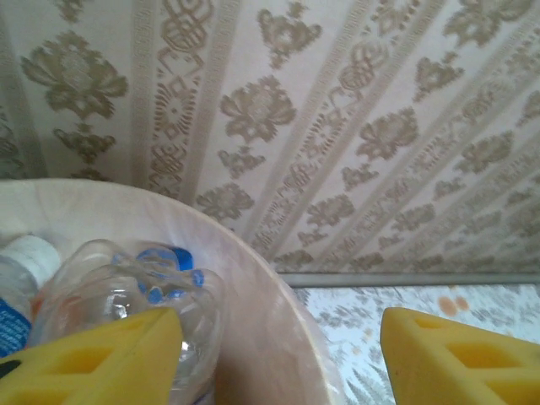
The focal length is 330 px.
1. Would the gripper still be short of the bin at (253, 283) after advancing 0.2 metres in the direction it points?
No
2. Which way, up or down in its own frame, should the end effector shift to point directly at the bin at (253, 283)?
Down
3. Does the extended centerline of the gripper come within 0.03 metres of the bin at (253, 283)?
No
